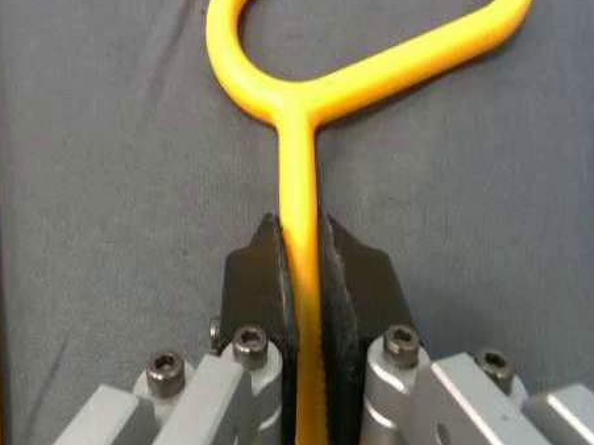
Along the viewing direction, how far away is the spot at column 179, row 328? Looks like 12.9 cm.
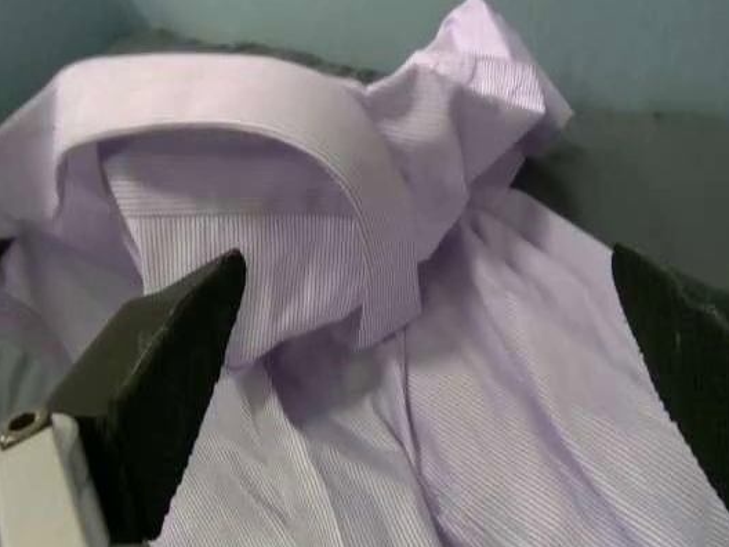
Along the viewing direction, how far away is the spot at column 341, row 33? Looks like 69.8 cm.
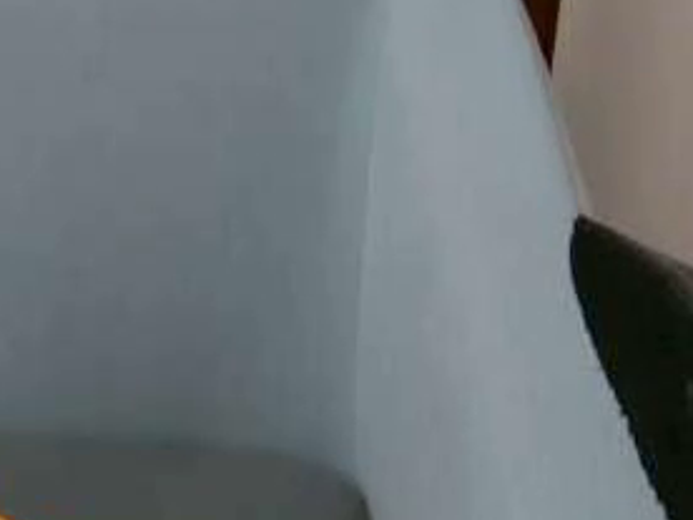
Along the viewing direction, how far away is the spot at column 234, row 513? Looks like 66.5 cm.
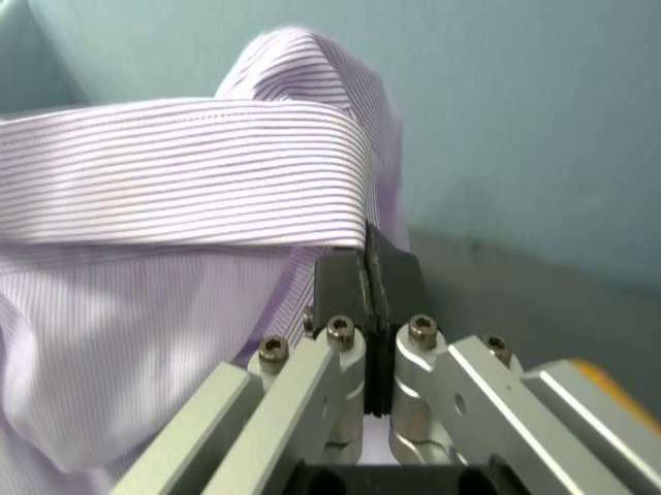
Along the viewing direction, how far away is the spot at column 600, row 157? Looks like 33.9 cm.
